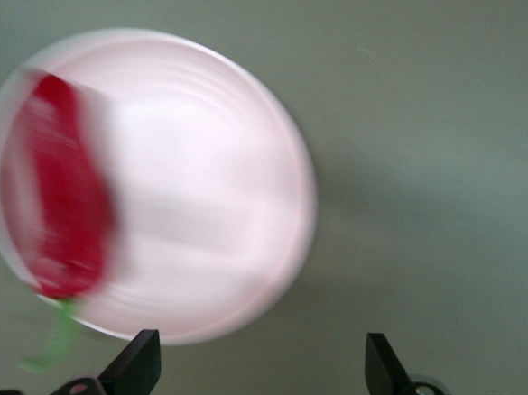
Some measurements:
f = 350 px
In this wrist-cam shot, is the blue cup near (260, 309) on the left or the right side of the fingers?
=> blue cup not visible
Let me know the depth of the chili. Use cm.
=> 21.0
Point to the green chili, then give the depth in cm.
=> not in the image
